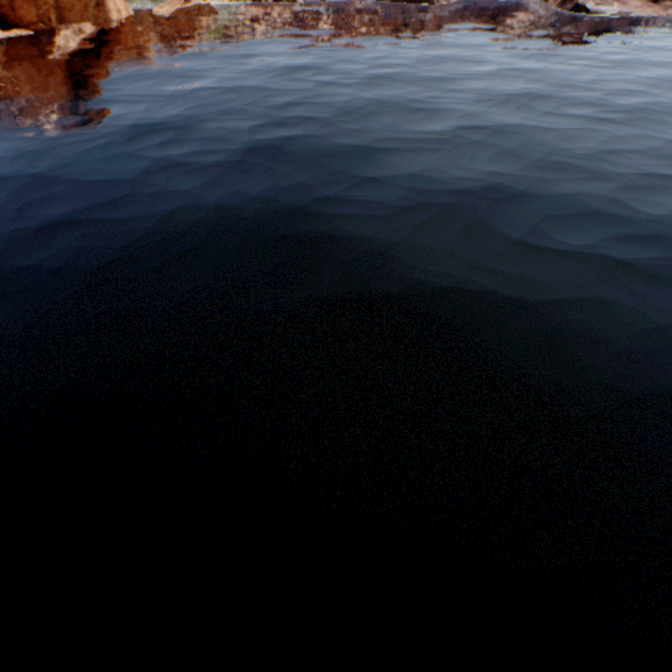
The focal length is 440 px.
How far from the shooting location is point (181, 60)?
131 ft

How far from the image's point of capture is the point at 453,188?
20704 millimetres

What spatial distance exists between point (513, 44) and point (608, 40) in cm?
1509

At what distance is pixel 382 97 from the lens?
107ft

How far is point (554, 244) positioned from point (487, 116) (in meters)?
16.9

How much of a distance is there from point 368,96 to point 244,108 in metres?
9.88

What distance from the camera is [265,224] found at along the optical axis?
17367mm

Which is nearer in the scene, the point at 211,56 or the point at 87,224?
the point at 87,224

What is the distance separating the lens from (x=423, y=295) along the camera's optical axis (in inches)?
568

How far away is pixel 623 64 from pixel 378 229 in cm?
4562

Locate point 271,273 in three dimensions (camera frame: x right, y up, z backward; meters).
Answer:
(-2.26, 2.22, -14.92)

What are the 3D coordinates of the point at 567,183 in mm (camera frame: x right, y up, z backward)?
(11299, 7579, -21867)

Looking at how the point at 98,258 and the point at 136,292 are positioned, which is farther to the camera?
the point at 98,258

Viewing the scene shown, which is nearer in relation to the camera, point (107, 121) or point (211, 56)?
point (107, 121)

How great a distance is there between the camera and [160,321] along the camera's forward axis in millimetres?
12769

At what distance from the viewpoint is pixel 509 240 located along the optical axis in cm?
1743

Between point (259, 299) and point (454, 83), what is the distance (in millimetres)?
32980

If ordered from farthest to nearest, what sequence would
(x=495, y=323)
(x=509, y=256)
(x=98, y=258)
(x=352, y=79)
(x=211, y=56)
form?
(x=211, y=56) → (x=352, y=79) → (x=509, y=256) → (x=98, y=258) → (x=495, y=323)

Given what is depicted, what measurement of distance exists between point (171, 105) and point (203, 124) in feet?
16.8

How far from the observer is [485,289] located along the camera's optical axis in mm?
14878

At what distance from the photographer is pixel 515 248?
17.0m

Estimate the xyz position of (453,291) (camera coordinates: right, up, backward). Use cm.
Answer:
(383, 154, -1469)

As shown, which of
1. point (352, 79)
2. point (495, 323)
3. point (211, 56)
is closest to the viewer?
point (495, 323)
